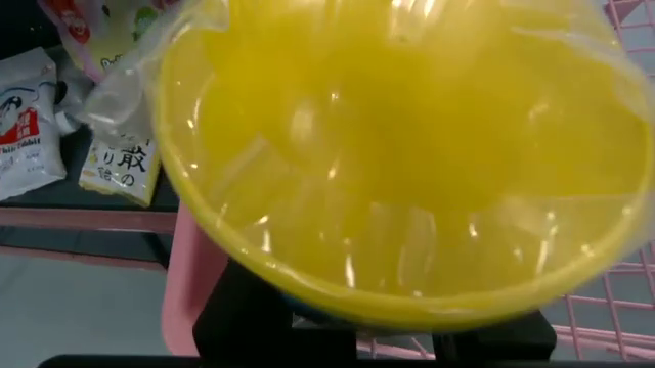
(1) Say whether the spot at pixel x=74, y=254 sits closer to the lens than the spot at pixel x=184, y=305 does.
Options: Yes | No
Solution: No
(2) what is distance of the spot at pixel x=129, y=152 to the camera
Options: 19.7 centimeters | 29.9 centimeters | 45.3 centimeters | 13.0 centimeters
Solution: 45.3 centimeters
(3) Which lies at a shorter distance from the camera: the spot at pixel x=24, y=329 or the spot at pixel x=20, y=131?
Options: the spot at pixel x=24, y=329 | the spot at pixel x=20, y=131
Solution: the spot at pixel x=20, y=131
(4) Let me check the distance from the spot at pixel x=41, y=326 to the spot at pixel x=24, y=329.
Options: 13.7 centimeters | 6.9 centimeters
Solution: 6.9 centimeters
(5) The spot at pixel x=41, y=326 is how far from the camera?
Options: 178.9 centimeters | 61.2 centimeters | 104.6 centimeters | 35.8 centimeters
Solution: 104.6 centimeters
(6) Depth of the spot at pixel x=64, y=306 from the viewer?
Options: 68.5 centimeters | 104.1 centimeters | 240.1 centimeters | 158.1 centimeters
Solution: 104.1 centimeters
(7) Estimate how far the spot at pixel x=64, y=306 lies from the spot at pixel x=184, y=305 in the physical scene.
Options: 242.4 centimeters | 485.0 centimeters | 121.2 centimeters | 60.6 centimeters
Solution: 121.2 centimeters
